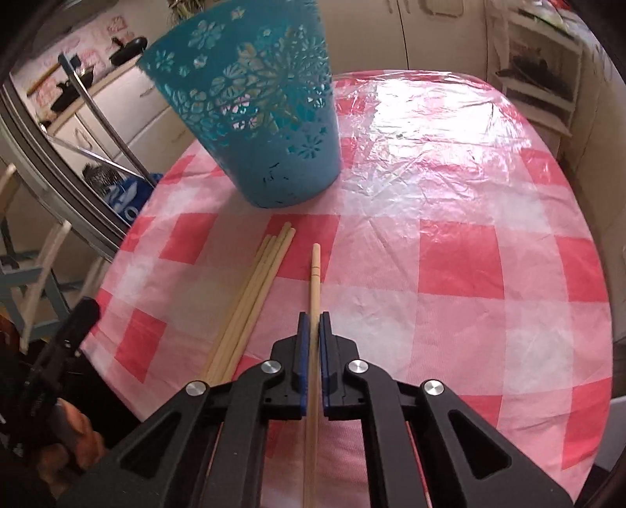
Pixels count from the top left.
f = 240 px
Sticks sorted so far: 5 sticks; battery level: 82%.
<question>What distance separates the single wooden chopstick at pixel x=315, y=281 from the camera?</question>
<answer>That's 14.6cm.</answer>
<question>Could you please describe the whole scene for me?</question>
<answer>A round table with a glossy red and white checked cover stands in what looks like a kitchen. On it are a teal container with a flower pattern and several thin wooden sticks, one of which is between the black gripper jaws. Pale cabinets, shelves and some dark pans can be seen in the background.</answer>
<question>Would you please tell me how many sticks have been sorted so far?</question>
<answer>So far, 5 sticks have been sorted.</answer>
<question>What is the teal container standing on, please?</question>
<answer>The checked table cover</answer>
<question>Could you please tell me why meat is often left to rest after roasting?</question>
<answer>Resting lets the juices settle back through the meat, so less is lost when it is carved.</answer>
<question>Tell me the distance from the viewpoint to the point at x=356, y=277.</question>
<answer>Around 14.5cm.</answer>
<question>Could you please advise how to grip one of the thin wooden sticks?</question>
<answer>Gently, across its thin width</answer>
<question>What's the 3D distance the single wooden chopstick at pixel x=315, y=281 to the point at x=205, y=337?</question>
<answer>About 8.5cm apart.</answer>
